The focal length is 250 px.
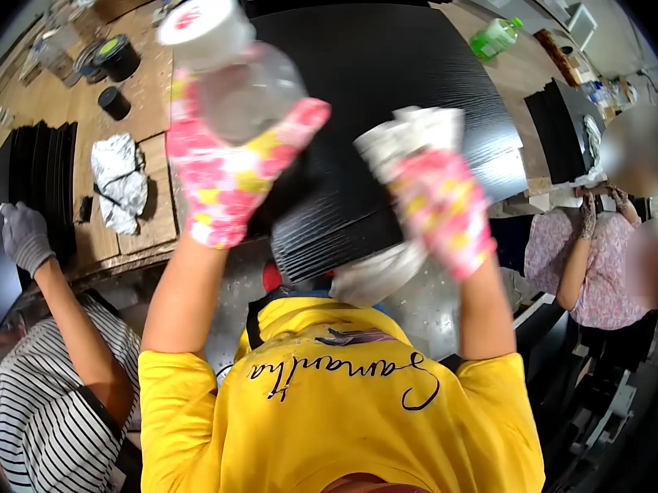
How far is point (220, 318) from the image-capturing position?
115.7 centimetres

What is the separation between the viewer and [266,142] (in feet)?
0.437

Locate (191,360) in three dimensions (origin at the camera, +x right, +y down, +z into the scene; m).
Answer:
(-0.151, 0.125, 0.229)

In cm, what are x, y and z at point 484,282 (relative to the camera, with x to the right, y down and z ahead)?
(16.3, 3.6, 22.8)

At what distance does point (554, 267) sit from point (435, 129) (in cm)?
76.3

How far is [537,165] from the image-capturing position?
548 millimetres

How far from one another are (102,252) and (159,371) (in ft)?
1.038

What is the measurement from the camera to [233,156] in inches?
5.36

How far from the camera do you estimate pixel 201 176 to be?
14.2cm

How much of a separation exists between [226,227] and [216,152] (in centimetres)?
6.3

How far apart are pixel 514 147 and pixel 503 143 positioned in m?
0.030

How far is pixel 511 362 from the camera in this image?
237 millimetres

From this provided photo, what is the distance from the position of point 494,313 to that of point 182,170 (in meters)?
0.338

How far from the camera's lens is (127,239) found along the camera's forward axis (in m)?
0.347

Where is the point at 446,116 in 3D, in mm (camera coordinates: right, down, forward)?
(143, -158, 253)

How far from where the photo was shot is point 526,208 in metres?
1.358

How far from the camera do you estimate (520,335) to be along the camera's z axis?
132.2 centimetres
